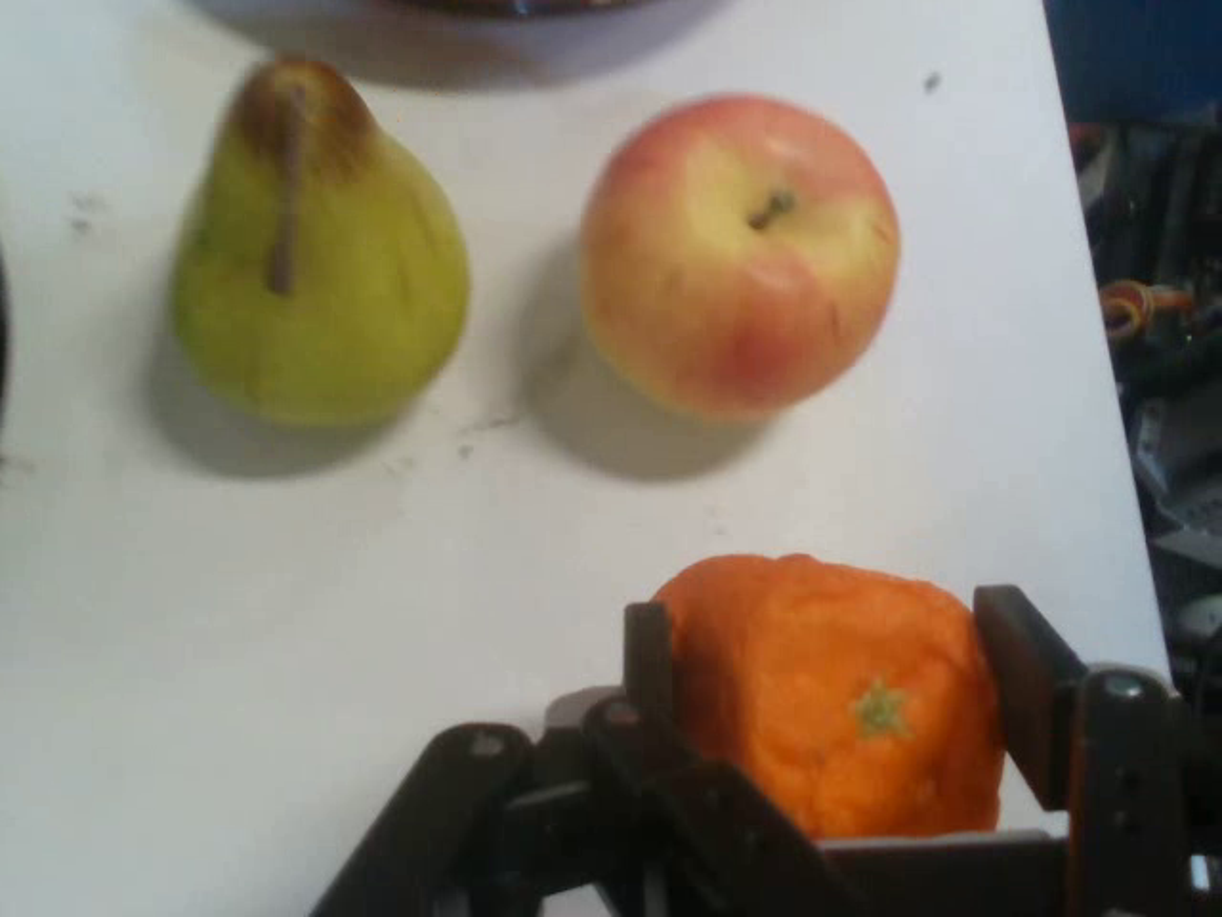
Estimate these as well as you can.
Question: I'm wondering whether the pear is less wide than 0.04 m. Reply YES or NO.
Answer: NO.

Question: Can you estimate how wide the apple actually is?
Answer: About 0.077 m.

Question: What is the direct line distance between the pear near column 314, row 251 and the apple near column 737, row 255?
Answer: About 0.094 m.

